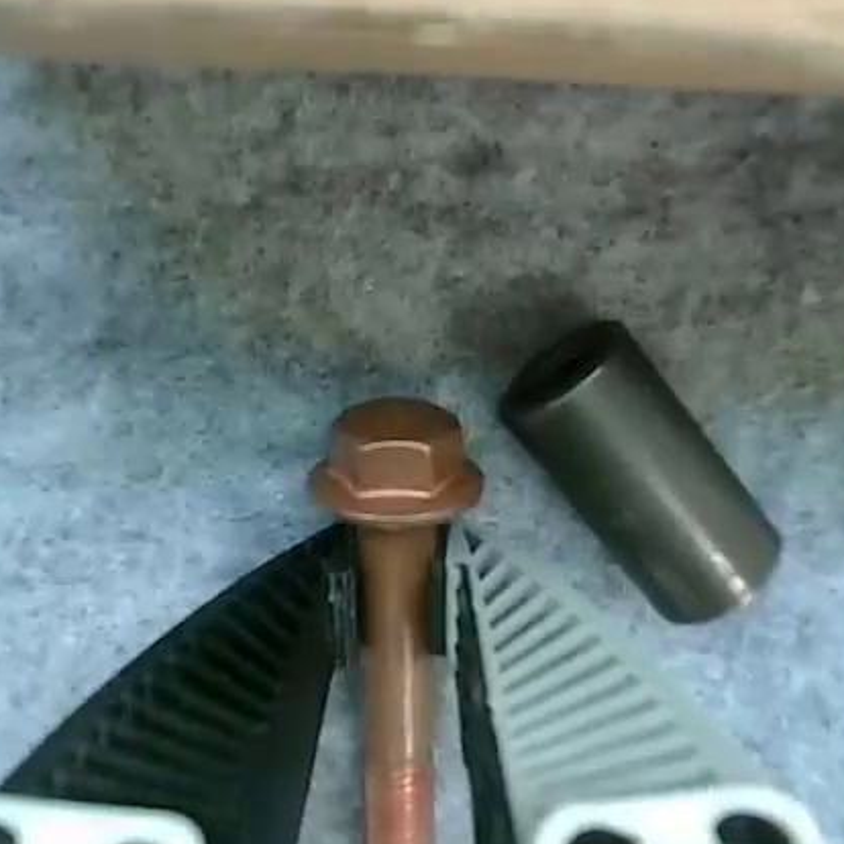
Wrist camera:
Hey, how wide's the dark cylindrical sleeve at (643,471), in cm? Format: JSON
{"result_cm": 1.6}
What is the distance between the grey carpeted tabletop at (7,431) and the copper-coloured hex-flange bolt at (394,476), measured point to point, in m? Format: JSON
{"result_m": 0.047}
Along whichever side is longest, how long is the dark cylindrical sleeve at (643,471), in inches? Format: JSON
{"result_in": 1.4}
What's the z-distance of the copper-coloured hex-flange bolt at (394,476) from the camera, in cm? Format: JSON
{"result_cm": 10.0}
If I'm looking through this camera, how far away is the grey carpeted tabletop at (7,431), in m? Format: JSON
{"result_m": 0.109}
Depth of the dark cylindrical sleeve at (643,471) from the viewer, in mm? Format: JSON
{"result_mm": 100}
